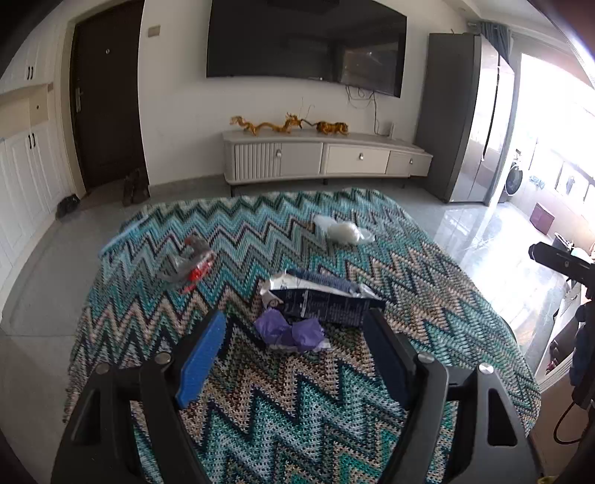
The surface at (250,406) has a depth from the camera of 167 mm.
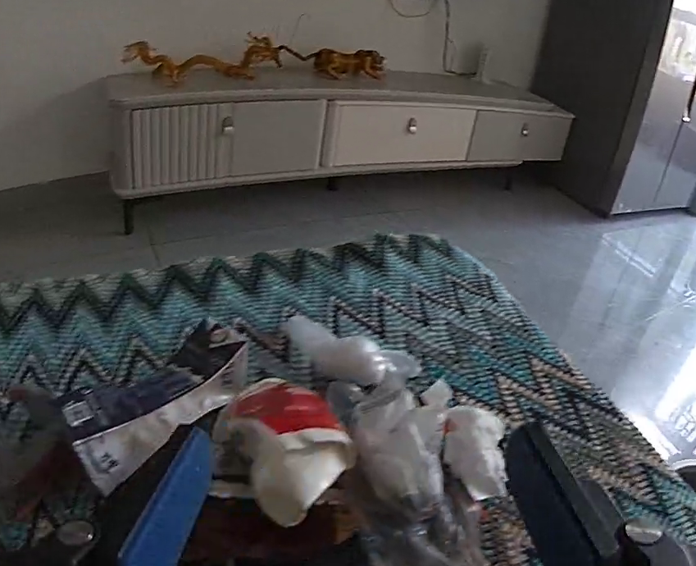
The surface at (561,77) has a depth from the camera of 2021 mm.
